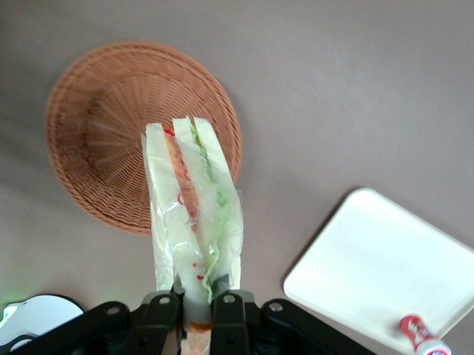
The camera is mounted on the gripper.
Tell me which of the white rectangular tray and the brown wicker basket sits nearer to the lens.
The brown wicker basket.
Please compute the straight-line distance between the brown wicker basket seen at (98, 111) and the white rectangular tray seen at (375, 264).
58 centimeters.
